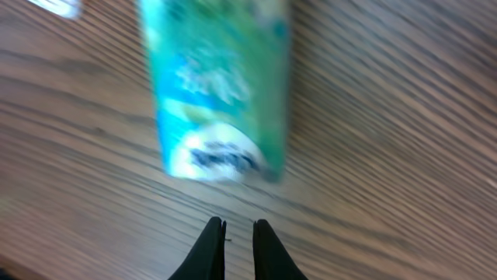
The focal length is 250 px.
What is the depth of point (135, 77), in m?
0.122
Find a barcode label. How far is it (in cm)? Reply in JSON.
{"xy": [70, 11], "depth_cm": 10.9}
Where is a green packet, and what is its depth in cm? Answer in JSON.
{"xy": [218, 40], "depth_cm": 7.9}
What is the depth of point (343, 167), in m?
0.123
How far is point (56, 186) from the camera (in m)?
0.159
